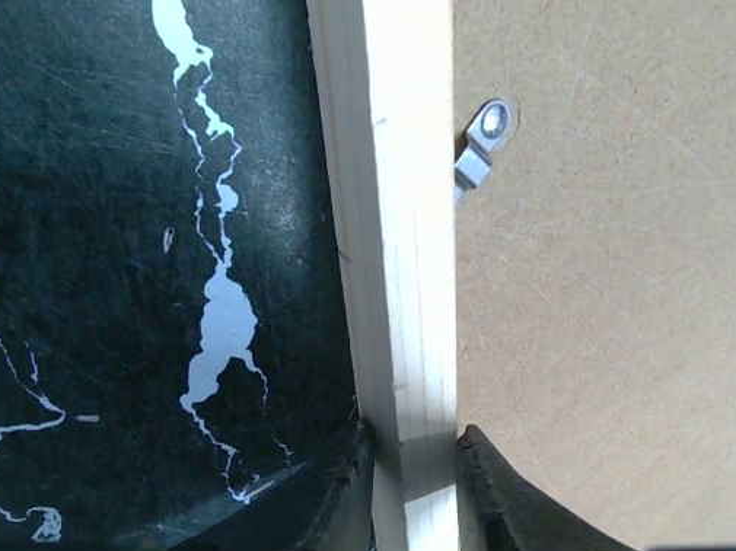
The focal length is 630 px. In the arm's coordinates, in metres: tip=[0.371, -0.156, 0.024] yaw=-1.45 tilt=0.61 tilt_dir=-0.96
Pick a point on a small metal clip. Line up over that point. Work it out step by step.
Small metal clip: pixel (491, 124)
Going straight down, the gripper lands at: (413, 431)
Offset right in the image ~ 0.016 m
Offset up in the image ~ 0.070 m
Image right, in the arm's axes = (cos(yaw), sin(yaw)) = (cos(-1.45), sin(-1.45)) = (0.121, -0.993)
Image up, in the arm's axes = (-sin(yaw), cos(yaw)) = (0.993, 0.121)
Move = offset right * image right + offset up * image up = 0.016 * (0.121, -0.993) + 0.070 * (0.993, 0.121) = (0.071, -0.007) m
New position = tip + move = (0.371, -0.156) + (0.071, -0.007) = (0.442, -0.163) m
Distance to move = sqrt(0.071**2 + (-0.007)**2) = 0.071 m
Lined up before moving (within 0.02 m)? 0.071 >= 0.02, so no
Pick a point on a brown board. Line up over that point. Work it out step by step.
Brown board: pixel (732, 219)
Going straight down, the gripper lands at: (413, 431)
Offset right in the image ~ 0.102 m
Offset up in the image ~ 0.033 m
Image right, in the arm's axes = (cos(yaw), sin(yaw)) = (cos(-1.45), sin(-1.45)) = (0.121, -0.993)
Image up, in the arm's axes = (-sin(yaw), cos(yaw)) = (0.993, 0.121)
Move = offset right * image right + offset up * image up = 0.102 * (0.121, -0.993) + 0.033 * (0.993, 0.121) = (0.045, -0.097) m
New position = tip + move = (0.371, -0.156) + (0.045, -0.097) = (0.416, -0.253) m
Distance to move = sqrt(0.045**2 + (-0.097)**2) = 0.107 m
Lined up before moving (within 0.02 m)? 0.107 >= 0.02, so no
